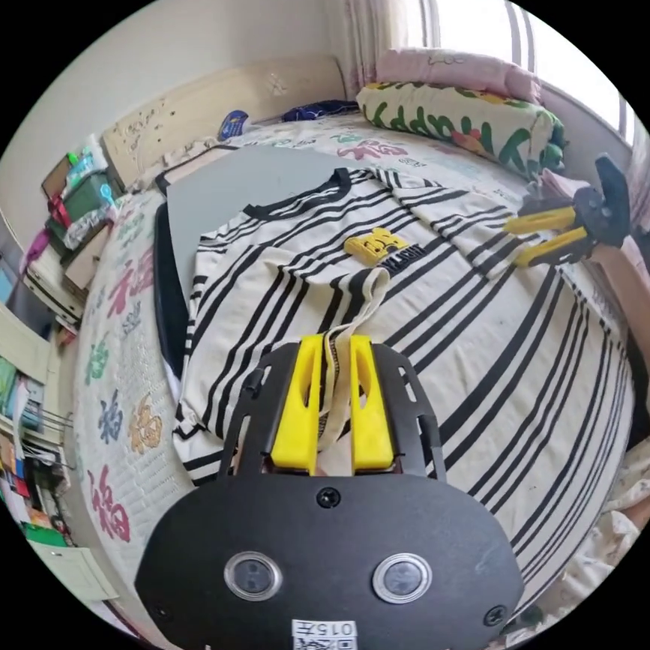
estimated depth of the point at (249, 294) (centimeters): 31.9
estimated depth of the point at (299, 187) (centimeters): 50.0
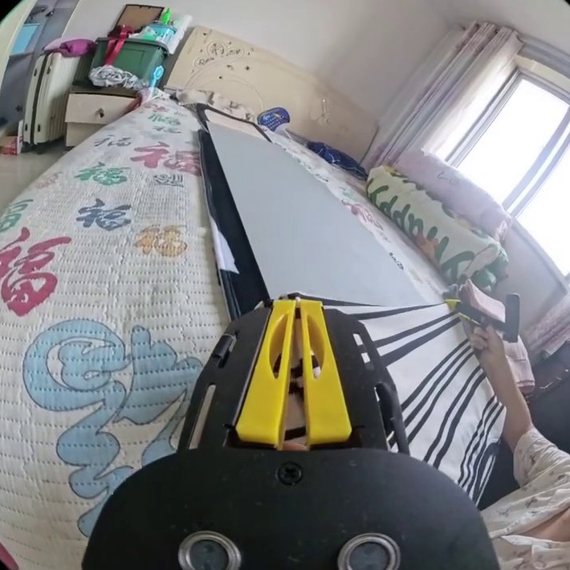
estimated depth of the point at (213, 191) (centimeters): 53.8
estimated depth of the point at (351, 205) (centimeters): 115.7
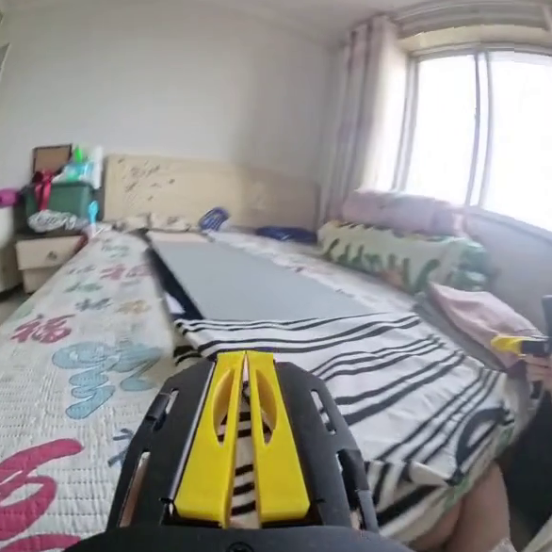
estimated depth of the point at (60, 222) (centimeters): 187.5
estimated depth of the point at (385, 267) (centimeters): 174.7
